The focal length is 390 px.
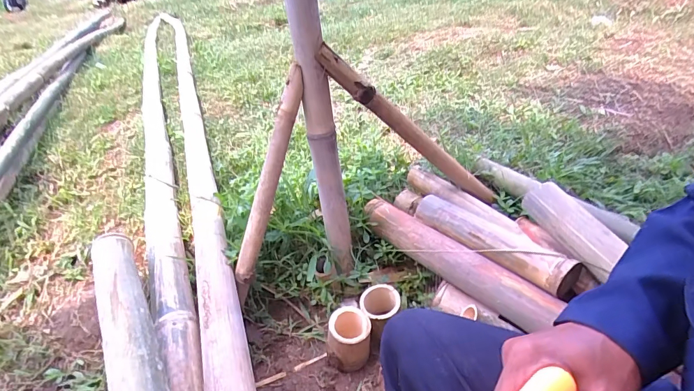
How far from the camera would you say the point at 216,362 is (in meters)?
0.594

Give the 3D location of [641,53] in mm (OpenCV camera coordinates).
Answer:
(1254, -605, 1667)

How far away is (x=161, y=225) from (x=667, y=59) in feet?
6.468

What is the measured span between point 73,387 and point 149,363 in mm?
333

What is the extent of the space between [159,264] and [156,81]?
146.1cm

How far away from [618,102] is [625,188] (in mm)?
476

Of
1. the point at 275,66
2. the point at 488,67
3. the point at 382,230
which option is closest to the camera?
the point at 382,230

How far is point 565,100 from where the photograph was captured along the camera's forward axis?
1.410 meters

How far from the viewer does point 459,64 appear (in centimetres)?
175.5

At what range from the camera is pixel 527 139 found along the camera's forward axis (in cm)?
120.7

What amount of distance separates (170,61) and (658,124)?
2.430 m

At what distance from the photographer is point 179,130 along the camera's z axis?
59.36 inches

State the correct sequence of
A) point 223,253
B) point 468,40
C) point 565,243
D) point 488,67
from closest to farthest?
point 565,243
point 223,253
point 488,67
point 468,40

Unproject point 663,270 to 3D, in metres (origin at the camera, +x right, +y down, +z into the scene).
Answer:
(0.244, 0.058, 0.301)

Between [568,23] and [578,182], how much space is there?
1.438 meters

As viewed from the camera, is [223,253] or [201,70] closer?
[223,253]

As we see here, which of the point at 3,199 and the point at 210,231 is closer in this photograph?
the point at 210,231

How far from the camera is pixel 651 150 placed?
46.21 inches

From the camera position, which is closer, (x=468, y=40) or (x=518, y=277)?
(x=518, y=277)

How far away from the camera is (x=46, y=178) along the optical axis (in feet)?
4.632

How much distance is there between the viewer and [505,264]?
74.2 cm

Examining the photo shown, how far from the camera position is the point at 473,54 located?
5.930 ft

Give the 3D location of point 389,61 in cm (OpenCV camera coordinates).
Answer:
(20.9, -65.0, 190.3)
